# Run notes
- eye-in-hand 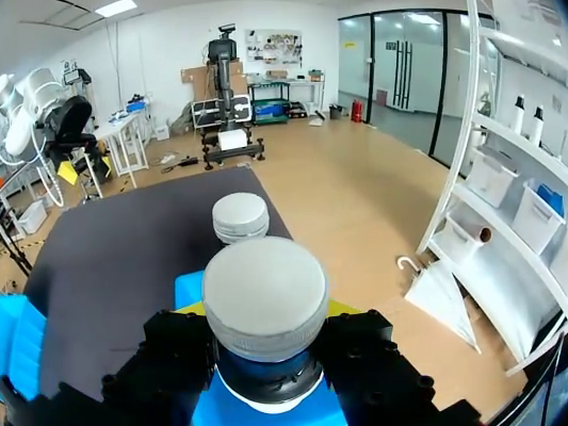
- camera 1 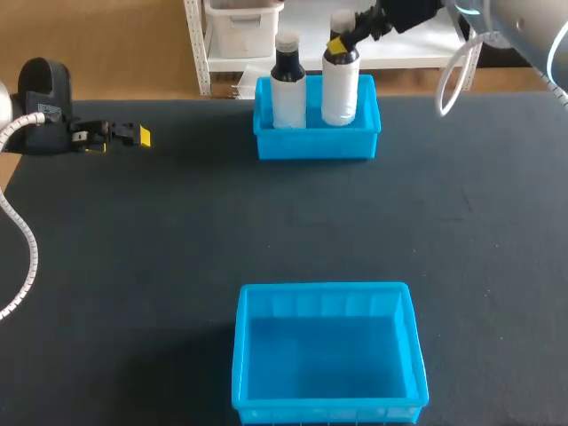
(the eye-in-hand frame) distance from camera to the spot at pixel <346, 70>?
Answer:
3.79 metres
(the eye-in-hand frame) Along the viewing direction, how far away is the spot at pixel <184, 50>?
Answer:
2.87 metres
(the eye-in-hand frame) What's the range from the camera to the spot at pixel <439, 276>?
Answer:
1.05 metres
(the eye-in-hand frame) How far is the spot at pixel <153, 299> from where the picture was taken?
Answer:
0.30 metres
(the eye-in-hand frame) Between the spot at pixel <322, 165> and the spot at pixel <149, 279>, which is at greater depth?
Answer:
The spot at pixel <322, 165>
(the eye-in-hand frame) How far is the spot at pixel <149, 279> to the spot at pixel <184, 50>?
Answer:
4.16 metres
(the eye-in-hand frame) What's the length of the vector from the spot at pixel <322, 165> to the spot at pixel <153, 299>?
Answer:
2.32 metres
